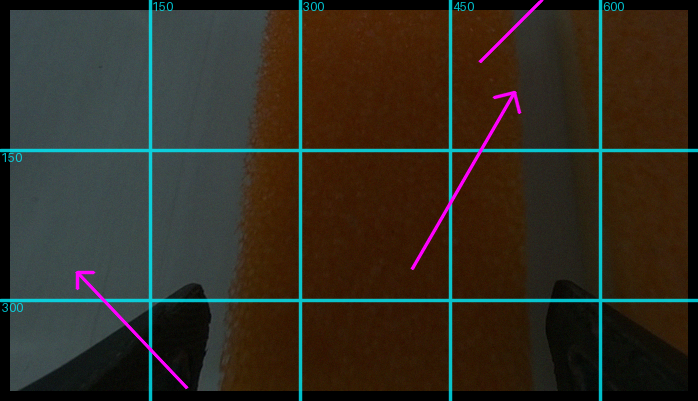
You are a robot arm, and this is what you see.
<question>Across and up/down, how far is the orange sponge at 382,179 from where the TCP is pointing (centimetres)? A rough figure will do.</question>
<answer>0 centimetres right / 2 centimetres up</answer>
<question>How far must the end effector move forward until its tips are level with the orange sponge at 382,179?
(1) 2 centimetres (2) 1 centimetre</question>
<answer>(1)</answer>
